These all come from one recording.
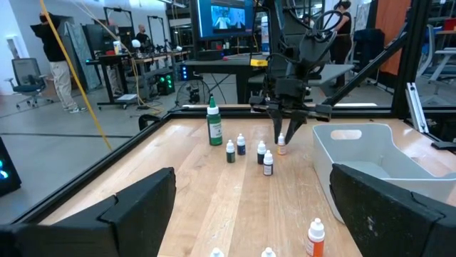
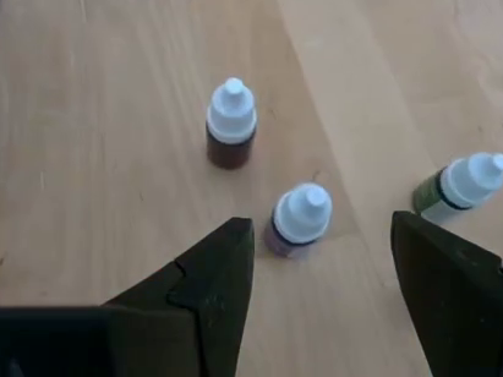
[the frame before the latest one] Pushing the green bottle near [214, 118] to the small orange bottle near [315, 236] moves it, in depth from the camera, closer
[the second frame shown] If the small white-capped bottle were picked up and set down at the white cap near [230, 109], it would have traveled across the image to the left.
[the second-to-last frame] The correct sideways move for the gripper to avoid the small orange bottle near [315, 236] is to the left.
